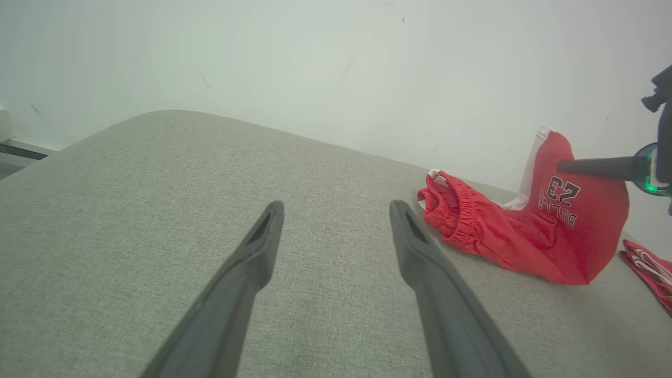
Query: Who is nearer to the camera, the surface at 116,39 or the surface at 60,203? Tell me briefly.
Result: It looks like the surface at 60,203 is nearer.
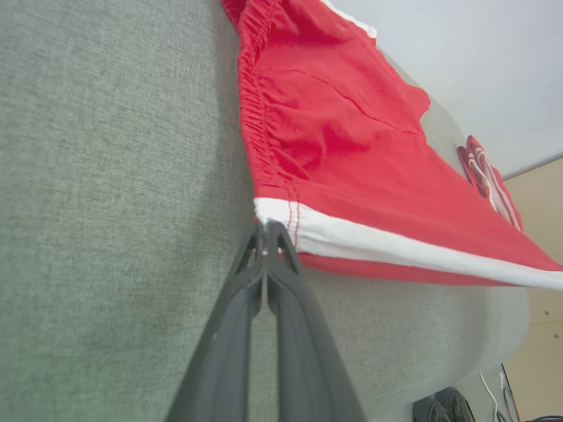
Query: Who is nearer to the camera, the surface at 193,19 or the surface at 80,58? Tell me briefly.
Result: It looks like the surface at 80,58 is nearer.
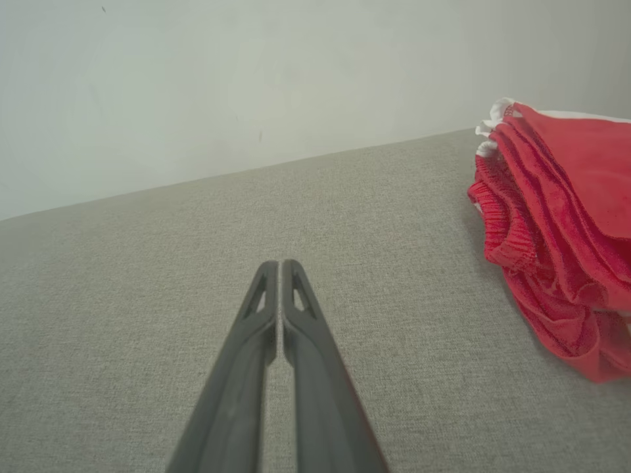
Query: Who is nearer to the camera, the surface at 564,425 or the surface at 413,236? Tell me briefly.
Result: It looks like the surface at 564,425 is nearer.
